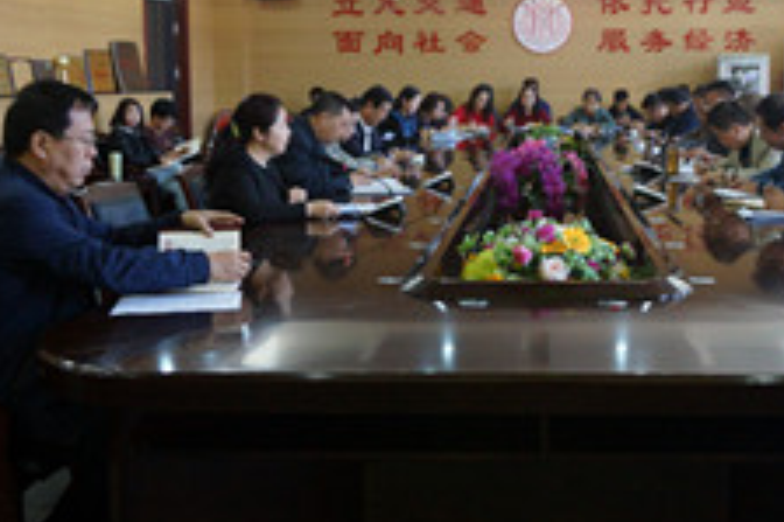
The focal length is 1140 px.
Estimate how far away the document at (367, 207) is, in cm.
497.3
